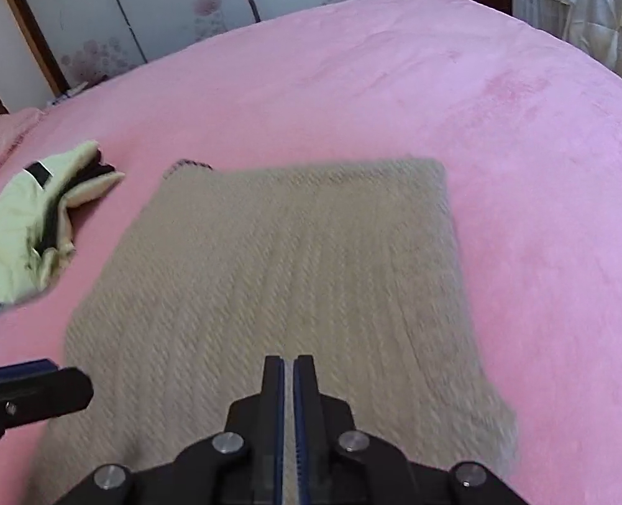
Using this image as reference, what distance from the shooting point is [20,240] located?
376 millimetres

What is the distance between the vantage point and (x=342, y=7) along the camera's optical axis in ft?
3.459

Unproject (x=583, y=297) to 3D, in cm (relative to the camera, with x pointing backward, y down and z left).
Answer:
(-19.5, 2.7, -17.4)

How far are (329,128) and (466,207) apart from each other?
20.9 centimetres

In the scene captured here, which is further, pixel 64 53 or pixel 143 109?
pixel 64 53

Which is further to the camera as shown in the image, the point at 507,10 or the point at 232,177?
the point at 507,10

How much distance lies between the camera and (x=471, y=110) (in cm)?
38.1

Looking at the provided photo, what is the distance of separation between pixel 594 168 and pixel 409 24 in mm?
620

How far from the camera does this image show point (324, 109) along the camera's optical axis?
470mm

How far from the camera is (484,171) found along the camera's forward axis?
301 mm

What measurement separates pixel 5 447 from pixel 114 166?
1.543 ft

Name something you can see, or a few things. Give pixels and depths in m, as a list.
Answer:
- pink bed [565,187]: 0.262 m
- folded beige knitted garment [286,299]: 0.204 m

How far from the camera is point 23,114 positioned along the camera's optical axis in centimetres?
121.5

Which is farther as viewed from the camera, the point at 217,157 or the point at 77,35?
the point at 77,35

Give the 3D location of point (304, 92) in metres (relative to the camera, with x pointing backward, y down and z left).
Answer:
(-0.533, -0.241, 0.007)

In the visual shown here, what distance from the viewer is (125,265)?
0.790 ft

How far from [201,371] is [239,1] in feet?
6.874

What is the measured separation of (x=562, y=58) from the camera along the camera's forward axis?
43.4 centimetres
